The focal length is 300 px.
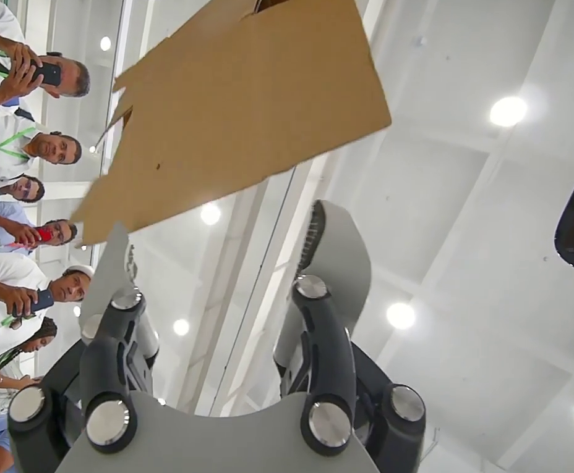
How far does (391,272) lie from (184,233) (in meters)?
2.817

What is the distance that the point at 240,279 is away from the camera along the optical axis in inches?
160.54

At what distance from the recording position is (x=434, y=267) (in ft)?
11.523

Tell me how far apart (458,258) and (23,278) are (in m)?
3.701

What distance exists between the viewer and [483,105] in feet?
9.628

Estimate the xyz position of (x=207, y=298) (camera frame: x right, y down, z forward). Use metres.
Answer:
(-1.206, 0.929, 4.221)

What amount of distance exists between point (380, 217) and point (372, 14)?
2.126 metres

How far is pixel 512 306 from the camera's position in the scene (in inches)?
127.91

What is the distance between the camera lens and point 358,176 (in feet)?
11.751

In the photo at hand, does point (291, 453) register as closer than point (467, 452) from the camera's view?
Yes

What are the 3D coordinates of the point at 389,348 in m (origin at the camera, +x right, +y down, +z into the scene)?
(1.244, 1.434, 4.017)

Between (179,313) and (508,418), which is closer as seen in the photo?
(508,418)

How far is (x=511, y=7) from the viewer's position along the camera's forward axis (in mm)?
2634

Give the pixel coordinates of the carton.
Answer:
(239, 107)

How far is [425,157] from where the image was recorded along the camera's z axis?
327.0 centimetres

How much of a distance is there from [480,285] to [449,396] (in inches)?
57.39

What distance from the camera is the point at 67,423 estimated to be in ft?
0.203

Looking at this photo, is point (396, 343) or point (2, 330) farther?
point (396, 343)
